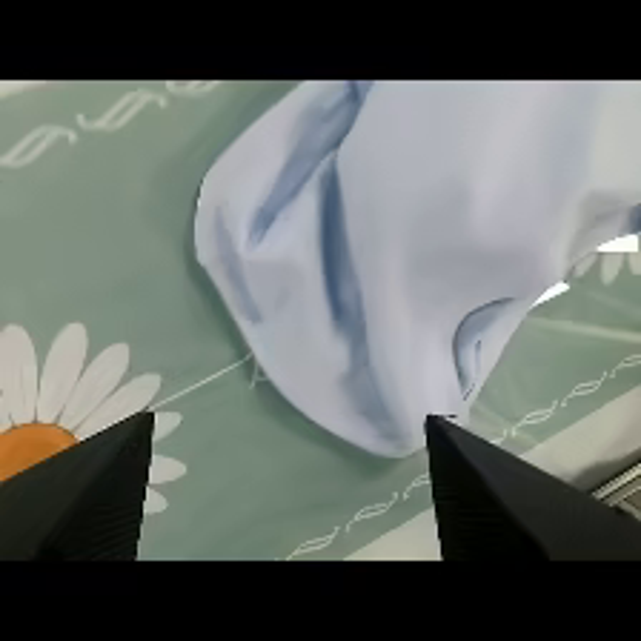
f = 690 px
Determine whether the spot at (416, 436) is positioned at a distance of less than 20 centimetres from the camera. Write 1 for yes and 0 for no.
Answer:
0
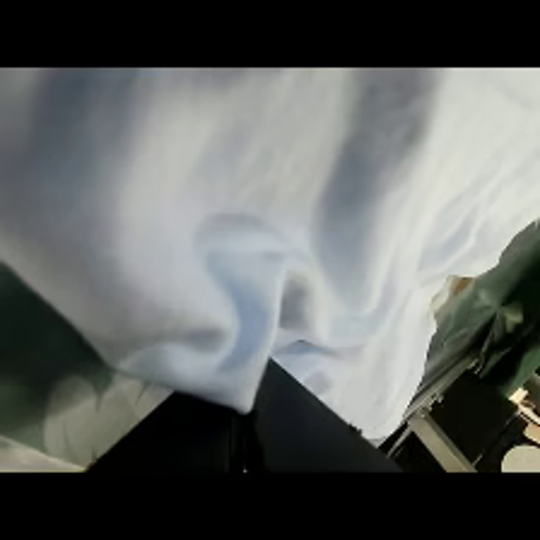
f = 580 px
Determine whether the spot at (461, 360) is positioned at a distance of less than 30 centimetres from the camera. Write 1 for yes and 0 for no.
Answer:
0
